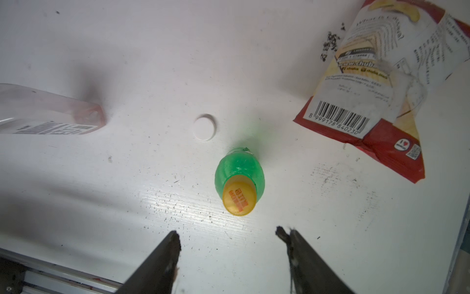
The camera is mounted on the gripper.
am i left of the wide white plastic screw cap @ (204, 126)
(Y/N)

N

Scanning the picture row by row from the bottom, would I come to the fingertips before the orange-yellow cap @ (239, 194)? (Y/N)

Y.

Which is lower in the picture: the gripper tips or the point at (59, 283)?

The point at (59, 283) is lower in the picture.

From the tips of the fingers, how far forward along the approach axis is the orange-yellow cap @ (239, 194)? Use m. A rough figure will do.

Still 0.04 metres.

